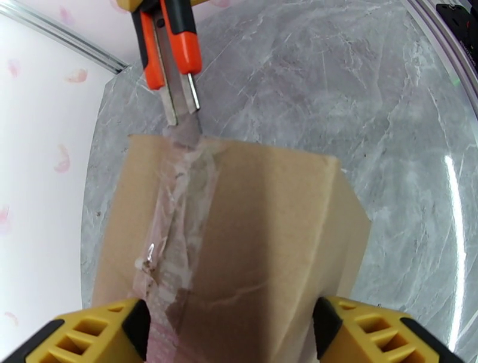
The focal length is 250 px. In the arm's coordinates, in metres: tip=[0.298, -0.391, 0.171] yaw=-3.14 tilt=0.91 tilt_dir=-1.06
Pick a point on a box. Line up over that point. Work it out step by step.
Box: at (257, 227)
Spot straight below the gripper: (239, 309)
Error right in the image ≈ 0.010 m
Error up in the image ≈ 0.032 m
Image right, in the arm's axes = (cos(yaw), sin(yaw)) = (cos(-3.14), sin(-3.14)) = (-1.000, -0.002)
Image up, in the arm's axes = (-sin(yaw), cos(yaw)) = (0.002, -1.000)
Move = error right × image right + error up × image up = 0.010 × (-1.000, -0.002) + 0.032 × (0.002, -1.000) = (-0.010, -0.032) m
Target = tip + move = (0.298, -0.391) + (-0.010, -0.032) = (0.288, -0.423) m
Distance to move = √((-0.010)² + (-0.032)²) = 0.034 m
Already lined up (within 0.02 m)? 0.034 ≥ 0.02, so no
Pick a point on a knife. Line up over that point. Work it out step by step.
Knife: at (173, 54)
Spot straight below the gripper: (239, 309)
Error right in the image ≈ -0.014 m
Error up in the image ≈ 0.106 m
Image right, in the arm's axes = (cos(yaw), sin(yaw)) = (cos(-3.14), sin(-3.14)) = (-1.000, -0.002)
Image up, in the arm's axes = (-sin(yaw), cos(yaw)) = (0.002, -1.000)
Move = error right × image right + error up × image up = -0.014 × (-1.000, -0.002) + 0.106 × (0.002, -1.000) = (0.014, -0.106) m
Target = tip + move = (0.298, -0.391) + (0.014, -0.106) = (0.312, -0.497) m
Distance to move = √(0.014² + (-0.106)²) = 0.107 m
Already lined up (within 0.02 m)? 0.107 ≥ 0.02, so no
